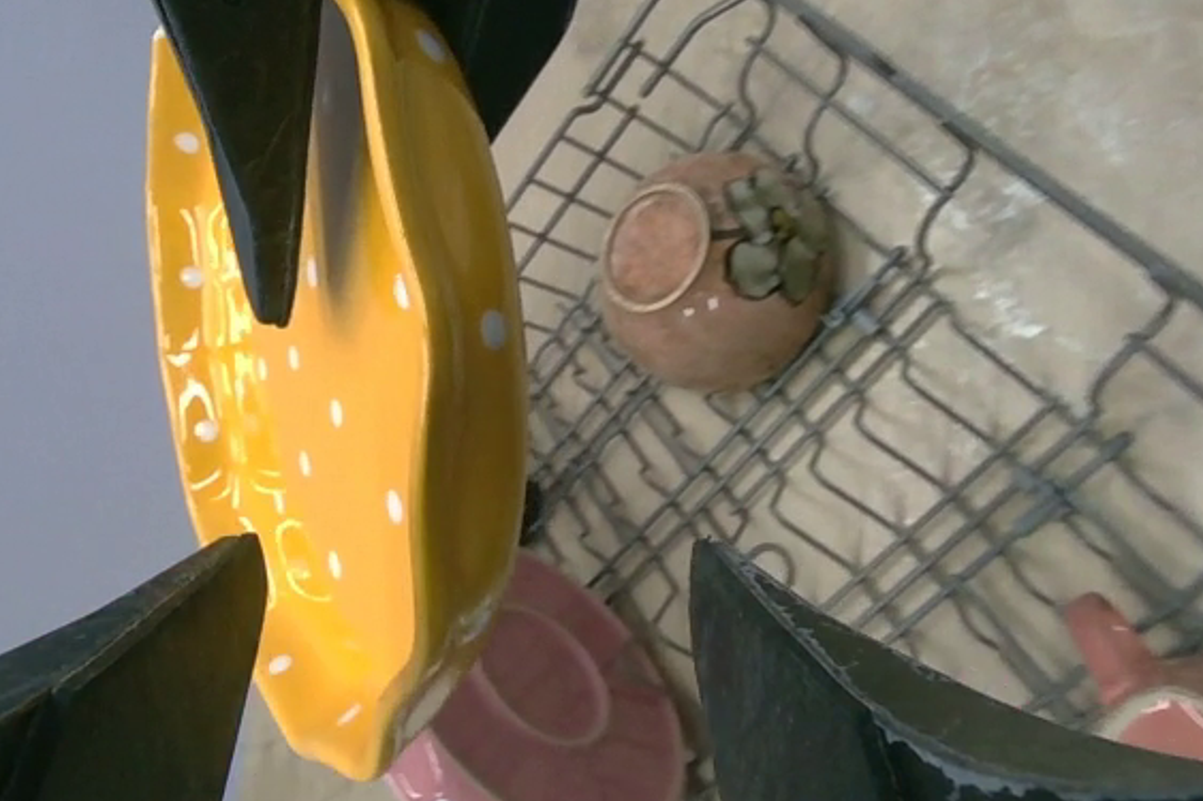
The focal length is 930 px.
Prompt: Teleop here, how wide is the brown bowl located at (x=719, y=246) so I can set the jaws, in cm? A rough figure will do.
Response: 11 cm.

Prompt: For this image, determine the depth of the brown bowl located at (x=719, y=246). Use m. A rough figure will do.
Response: 0.44 m.

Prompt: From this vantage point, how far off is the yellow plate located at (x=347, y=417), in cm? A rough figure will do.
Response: 20 cm.

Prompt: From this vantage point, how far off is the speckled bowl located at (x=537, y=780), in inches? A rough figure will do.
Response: 15 in.

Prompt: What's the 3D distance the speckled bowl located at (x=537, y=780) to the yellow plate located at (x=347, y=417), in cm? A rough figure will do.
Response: 25 cm.

